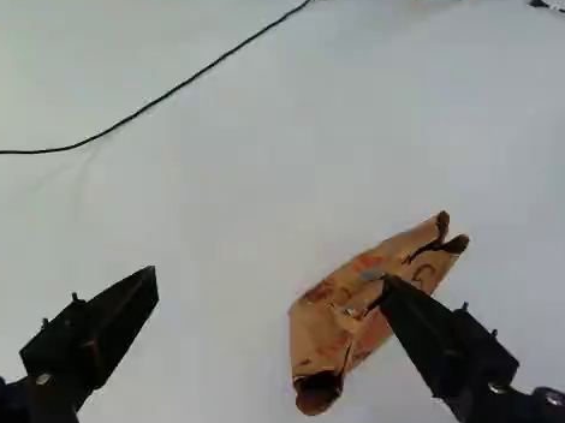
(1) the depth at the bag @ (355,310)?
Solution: About 0.447 meters from the camera.
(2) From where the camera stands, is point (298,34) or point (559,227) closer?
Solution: Point (559,227) is nearer.
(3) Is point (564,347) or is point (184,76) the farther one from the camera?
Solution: It would be point (184,76).
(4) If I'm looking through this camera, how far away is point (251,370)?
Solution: 0.722 meters or so.
